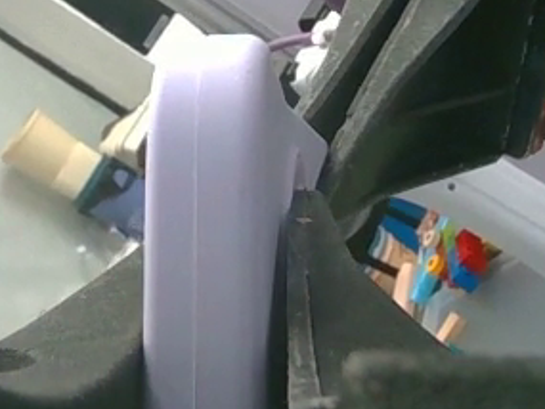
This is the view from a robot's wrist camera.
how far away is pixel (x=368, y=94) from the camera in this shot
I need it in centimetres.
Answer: Close to 22.4 centimetres.
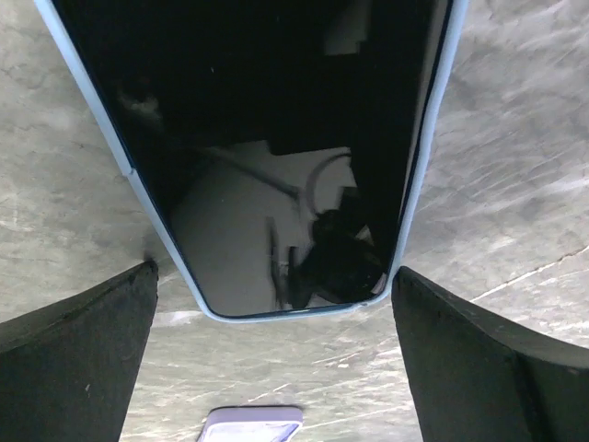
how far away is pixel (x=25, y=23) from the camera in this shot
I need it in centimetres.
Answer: Close to 7.9 centimetres.
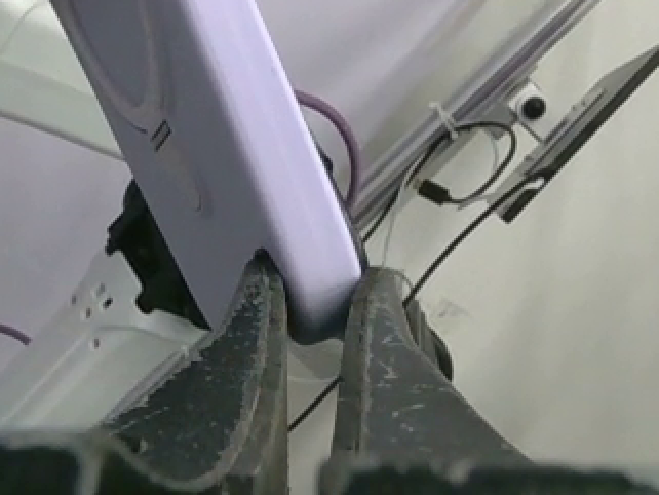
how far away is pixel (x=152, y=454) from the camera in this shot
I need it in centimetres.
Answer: Close to 7.5 centimetres.
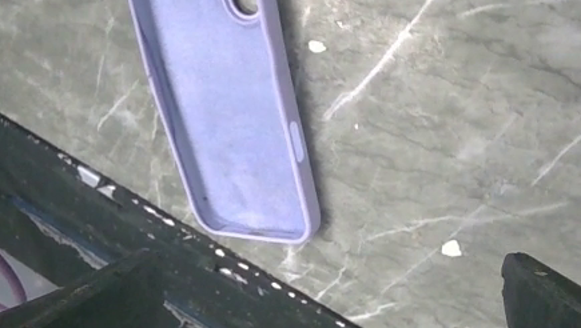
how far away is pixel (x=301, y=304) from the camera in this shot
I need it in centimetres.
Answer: Close to 31.6 centimetres.
